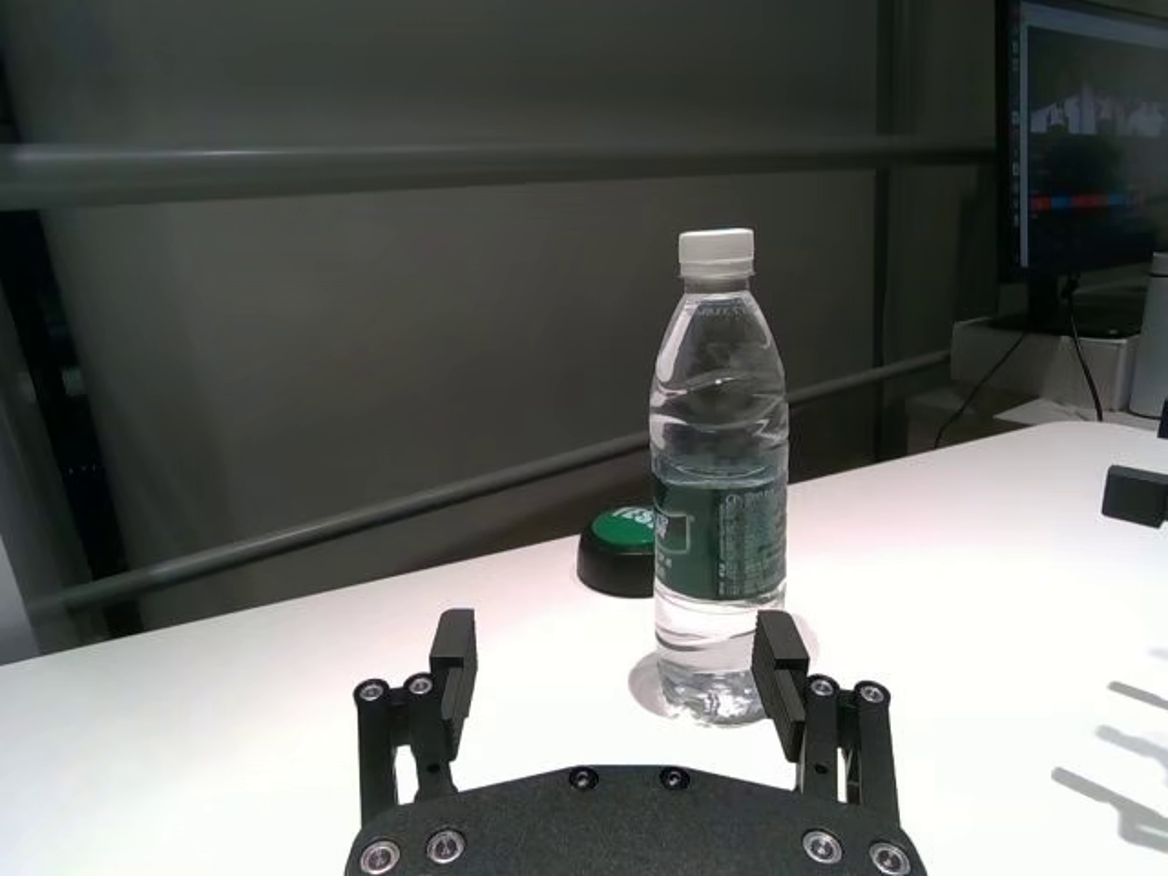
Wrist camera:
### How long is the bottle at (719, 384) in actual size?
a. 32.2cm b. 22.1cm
b

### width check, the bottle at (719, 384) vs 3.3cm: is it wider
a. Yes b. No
a

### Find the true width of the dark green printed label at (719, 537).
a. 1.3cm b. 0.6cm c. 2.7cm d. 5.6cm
d

